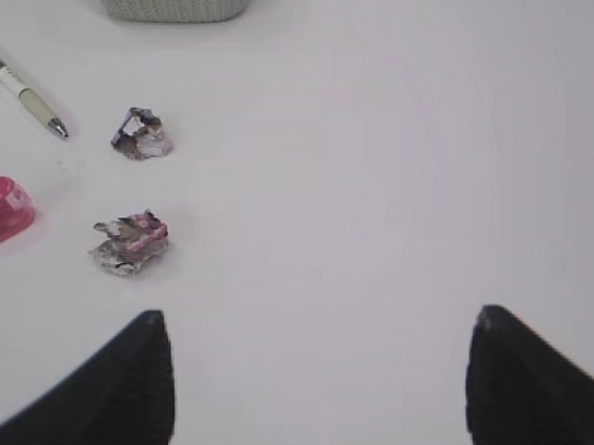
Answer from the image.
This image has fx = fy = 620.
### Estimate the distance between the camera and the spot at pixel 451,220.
40.7 centimetres

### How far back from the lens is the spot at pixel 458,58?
50.2 centimetres

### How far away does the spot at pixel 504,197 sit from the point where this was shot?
41.8 centimetres

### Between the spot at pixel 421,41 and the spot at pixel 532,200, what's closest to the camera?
the spot at pixel 532,200

